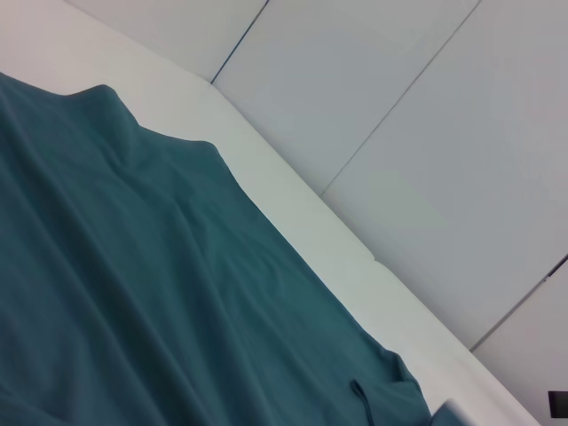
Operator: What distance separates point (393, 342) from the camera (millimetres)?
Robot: Roughly 641 millimetres.
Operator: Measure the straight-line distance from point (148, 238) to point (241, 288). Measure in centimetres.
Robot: Roughly 9.2 centimetres.
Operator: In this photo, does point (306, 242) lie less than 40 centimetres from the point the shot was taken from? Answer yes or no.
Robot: No.
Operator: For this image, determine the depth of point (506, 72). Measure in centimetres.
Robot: Roughly 88.4 centimetres.
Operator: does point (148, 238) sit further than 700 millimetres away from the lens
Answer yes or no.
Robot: No.
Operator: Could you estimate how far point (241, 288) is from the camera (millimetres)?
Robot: Roughly 474 millimetres.
